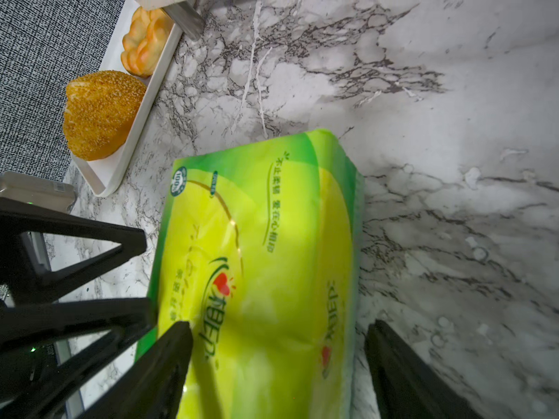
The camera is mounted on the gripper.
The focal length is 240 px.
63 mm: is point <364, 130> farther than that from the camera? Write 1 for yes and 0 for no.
1
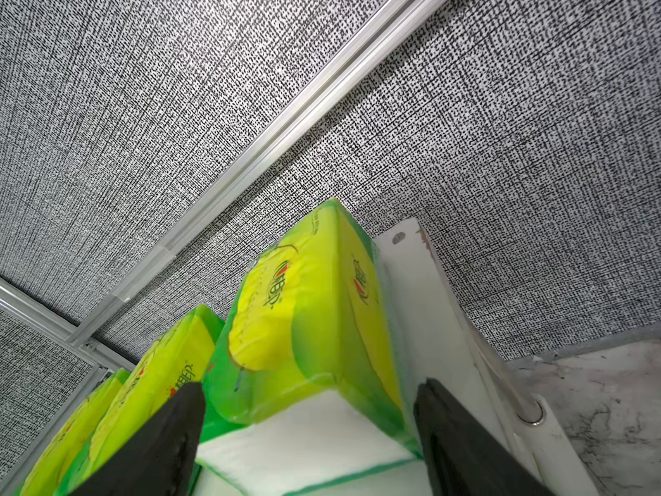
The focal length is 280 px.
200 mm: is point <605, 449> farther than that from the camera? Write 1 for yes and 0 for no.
1
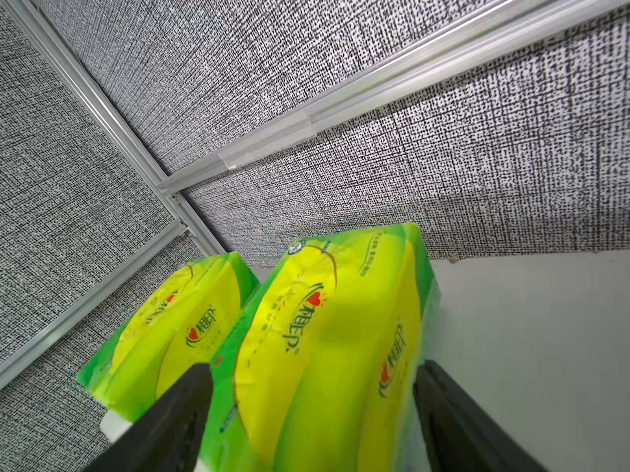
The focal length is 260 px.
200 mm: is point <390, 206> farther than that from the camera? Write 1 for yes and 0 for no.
1
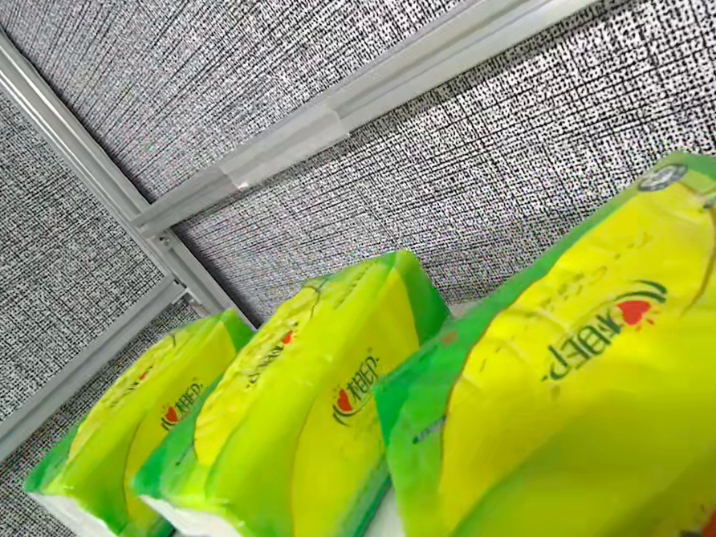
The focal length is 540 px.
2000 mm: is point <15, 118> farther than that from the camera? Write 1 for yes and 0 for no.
0
